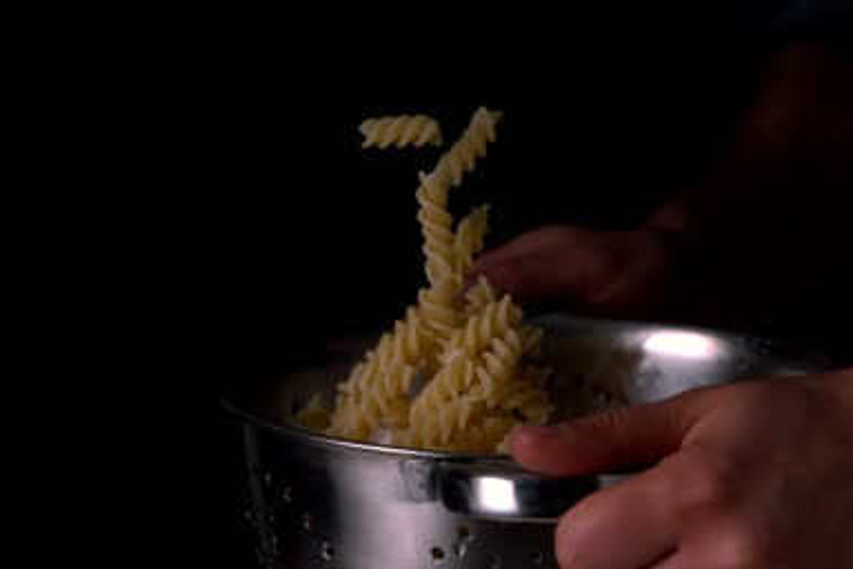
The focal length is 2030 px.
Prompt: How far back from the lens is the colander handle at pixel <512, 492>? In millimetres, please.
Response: 793 millimetres, roughly.

